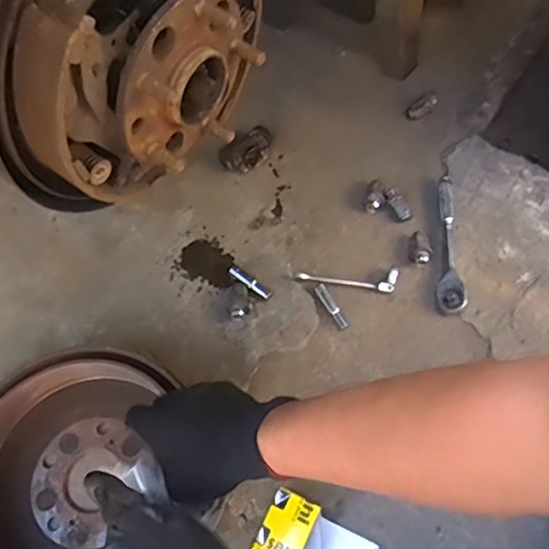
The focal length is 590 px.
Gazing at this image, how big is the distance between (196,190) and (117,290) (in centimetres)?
18.5

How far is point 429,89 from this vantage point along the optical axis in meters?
0.895

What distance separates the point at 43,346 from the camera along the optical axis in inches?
29.21

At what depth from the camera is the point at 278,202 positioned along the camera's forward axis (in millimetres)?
828

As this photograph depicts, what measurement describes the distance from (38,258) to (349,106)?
505 mm

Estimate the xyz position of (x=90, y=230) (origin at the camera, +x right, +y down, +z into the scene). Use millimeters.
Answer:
(-251, -60, 803)

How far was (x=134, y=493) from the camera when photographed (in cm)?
44.0

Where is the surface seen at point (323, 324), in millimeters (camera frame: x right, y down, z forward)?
(61, 63, 736)

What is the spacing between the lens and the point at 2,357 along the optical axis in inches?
28.99

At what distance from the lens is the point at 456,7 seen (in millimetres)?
998

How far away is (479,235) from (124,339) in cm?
48.4

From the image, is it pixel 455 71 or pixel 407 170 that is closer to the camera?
pixel 407 170

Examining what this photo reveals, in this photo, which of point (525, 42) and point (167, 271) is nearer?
point (167, 271)

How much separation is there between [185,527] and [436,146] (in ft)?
2.109

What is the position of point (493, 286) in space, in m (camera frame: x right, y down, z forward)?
(0.279, 0.015, 0.750)

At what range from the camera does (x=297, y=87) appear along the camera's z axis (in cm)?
93.5

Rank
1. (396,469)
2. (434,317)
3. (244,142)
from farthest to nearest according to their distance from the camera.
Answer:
(244,142) → (434,317) → (396,469)

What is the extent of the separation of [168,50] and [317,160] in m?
0.476

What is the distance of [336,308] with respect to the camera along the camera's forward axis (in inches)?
28.90

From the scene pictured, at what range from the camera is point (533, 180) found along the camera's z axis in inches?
32.31

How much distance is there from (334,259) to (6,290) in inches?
17.11

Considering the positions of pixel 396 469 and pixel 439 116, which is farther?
pixel 439 116

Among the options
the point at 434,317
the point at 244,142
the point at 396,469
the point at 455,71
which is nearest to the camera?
the point at 396,469
